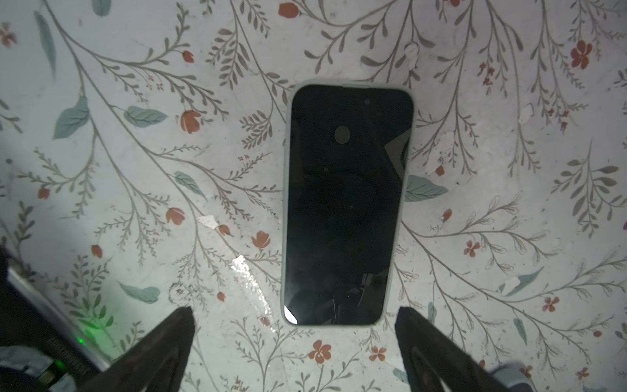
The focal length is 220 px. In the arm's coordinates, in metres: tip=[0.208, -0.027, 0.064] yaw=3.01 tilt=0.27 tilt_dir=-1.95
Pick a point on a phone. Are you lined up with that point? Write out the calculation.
Phone: pixel (346, 203)
Going straight down, the gripper lands at: (293, 255)
Offset right in the image ≈ 0.035 m
Offset up in the image ≈ 0.034 m
Image right, in the arm's axes = (cos(yaw), sin(yaw)) = (cos(3.01), sin(3.01)) = (-0.991, 0.131)
Image up, in the arm's axes = (-sin(yaw), cos(yaw)) = (-0.131, -0.991)
Move = offset right × image right + offset up × image up = 0.035 × (-0.991, 0.131) + 0.034 × (-0.131, -0.991) = (-0.039, -0.029) m
New position = tip + move = (0.208, -0.027) + (-0.039, -0.029) = (0.169, -0.056) m
Length of the move = √((-0.039)² + (-0.029)²) = 0.049 m
Lined up (within 0.02 m)? 0.049 ≥ 0.02, so no
